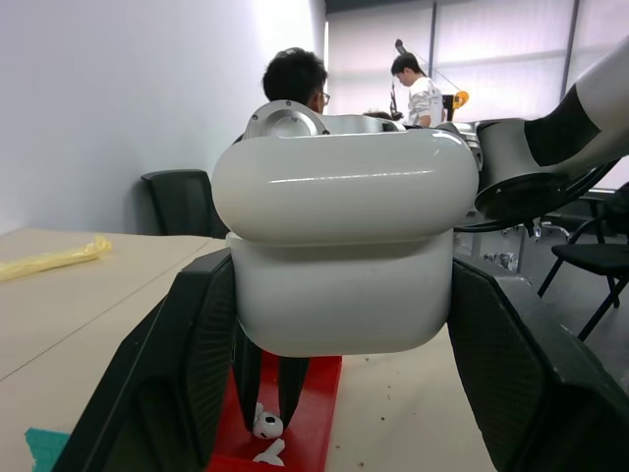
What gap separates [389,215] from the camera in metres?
0.076

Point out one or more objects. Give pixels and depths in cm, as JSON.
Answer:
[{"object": "case", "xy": [338, 255], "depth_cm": 8.3}]

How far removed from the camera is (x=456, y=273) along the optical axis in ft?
0.288

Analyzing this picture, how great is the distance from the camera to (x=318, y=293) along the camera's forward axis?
84mm

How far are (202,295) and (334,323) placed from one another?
0.098 ft

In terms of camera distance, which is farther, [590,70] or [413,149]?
[590,70]

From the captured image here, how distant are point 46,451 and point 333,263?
0.213 meters

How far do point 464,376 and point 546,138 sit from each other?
0.854ft

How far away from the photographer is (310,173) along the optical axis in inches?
2.99

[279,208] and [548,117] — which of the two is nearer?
[279,208]

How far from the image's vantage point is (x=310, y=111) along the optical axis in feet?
0.825

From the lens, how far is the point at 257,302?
3.36 inches

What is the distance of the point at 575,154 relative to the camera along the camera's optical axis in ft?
0.888

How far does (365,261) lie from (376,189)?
0.017m

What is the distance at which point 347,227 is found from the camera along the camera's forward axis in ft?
0.252

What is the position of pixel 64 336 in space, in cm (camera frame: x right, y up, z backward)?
(-25.2, -9.9, -38.6)

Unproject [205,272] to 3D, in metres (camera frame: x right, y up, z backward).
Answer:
(-0.022, -0.007, -0.078)
